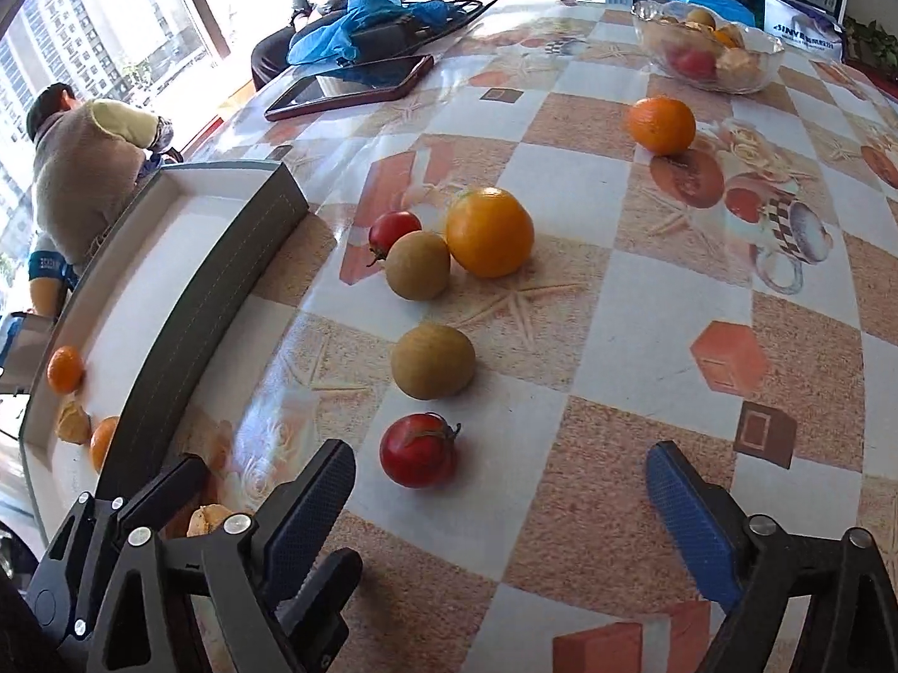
(1) Towing the orange seen at (489, 230) and the phone seen at (387, 79) away from the lens together, is the orange seen at (489, 230) the trailing one?
Solution: Yes
(2) If an editor dragged the two together until they overlapped, respecting occlusion by depth, which of the phone seen at (387, 79) or the orange seen at (489, 230) would get covered?
Solution: The phone
(3) Measuring in pixels up from the bottom edge of the photo, is the orange seen at (489, 230) at a lesser height than the red tomato seen at (419, 443)?
Solution: No
